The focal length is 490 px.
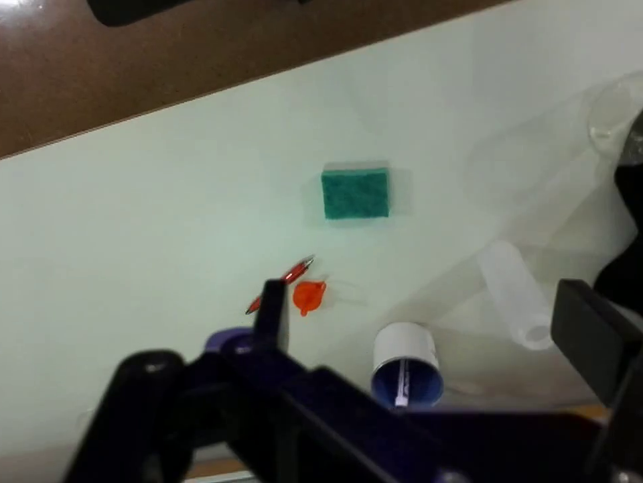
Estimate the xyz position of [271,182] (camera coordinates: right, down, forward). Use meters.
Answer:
(-0.063, -0.075, 0.624)

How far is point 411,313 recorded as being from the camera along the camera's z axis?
69.8cm

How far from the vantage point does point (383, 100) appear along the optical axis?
566 millimetres

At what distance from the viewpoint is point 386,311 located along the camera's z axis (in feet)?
2.299

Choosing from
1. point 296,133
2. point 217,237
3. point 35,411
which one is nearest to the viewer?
point 296,133

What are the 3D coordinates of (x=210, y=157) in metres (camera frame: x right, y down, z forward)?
(-0.138, -0.105, 0.615)

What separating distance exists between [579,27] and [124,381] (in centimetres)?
57.7

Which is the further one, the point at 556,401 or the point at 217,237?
the point at 556,401

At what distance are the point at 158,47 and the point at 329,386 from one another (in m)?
1.404

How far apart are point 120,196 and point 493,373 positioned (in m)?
0.588

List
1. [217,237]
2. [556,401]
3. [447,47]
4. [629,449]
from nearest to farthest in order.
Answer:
[629,449] → [447,47] → [217,237] → [556,401]

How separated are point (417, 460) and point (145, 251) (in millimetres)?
665

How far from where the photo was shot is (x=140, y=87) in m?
1.367

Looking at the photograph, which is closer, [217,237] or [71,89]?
[217,237]

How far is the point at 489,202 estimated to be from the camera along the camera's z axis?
0.612m

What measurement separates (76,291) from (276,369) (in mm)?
715

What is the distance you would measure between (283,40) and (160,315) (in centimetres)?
83.8

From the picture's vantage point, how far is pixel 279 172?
617mm

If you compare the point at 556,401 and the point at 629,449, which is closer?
the point at 629,449

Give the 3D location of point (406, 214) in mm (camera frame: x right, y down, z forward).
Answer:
(109, -35, 629)

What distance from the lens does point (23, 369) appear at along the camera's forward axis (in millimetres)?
808

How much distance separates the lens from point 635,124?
551 mm

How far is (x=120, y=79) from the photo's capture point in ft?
4.471
